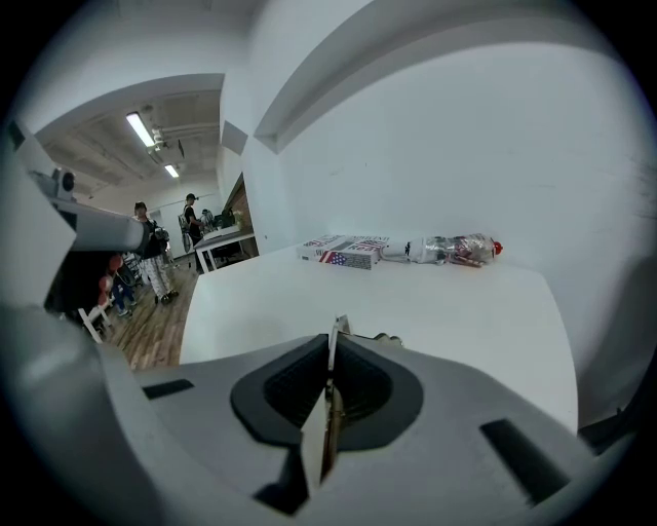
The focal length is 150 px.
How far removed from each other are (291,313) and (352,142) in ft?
2.034

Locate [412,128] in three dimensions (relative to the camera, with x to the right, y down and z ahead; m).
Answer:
(0.244, -0.376, 0.335)

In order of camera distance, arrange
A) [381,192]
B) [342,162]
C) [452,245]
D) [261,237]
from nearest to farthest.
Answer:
1. [452,245]
2. [381,192]
3. [342,162]
4. [261,237]

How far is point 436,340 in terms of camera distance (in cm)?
15.2

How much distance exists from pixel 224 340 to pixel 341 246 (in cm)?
36.3

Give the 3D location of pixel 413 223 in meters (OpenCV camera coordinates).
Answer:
(0.270, -0.112, 0.446)

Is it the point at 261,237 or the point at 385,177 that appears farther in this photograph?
the point at 261,237

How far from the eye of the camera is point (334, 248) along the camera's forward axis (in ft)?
1.447

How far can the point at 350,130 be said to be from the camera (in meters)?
0.495

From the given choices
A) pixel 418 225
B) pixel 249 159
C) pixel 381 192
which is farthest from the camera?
pixel 249 159

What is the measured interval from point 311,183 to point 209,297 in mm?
722

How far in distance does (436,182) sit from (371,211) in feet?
0.832

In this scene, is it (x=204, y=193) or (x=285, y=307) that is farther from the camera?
(x=204, y=193)

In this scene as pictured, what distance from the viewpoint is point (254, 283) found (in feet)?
1.212

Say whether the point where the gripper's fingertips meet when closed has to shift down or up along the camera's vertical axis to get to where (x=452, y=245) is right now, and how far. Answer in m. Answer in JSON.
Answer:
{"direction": "up", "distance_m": 0.085}

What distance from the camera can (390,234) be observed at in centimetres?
52.5

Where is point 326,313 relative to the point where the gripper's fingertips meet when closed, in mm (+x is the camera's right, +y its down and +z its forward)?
(6, 34, 129)

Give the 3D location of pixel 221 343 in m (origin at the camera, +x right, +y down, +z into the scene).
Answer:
(-0.159, 0.127, 0.187)

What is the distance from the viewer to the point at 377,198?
0.520 meters

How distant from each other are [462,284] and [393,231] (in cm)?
30.9

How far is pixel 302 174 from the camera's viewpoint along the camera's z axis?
836 millimetres

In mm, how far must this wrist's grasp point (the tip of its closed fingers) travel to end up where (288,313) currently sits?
156

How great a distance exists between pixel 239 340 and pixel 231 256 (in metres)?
3.353

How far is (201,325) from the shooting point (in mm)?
226

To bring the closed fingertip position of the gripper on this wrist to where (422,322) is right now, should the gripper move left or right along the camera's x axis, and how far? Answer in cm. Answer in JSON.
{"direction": "right", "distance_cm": 13.8}

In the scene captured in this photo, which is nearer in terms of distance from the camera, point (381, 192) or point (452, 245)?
point (452, 245)

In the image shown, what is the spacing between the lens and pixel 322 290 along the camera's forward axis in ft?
0.995
